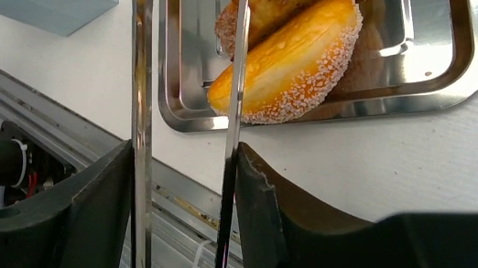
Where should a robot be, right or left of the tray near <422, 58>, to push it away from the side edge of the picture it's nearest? right
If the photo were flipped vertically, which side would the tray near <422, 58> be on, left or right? right
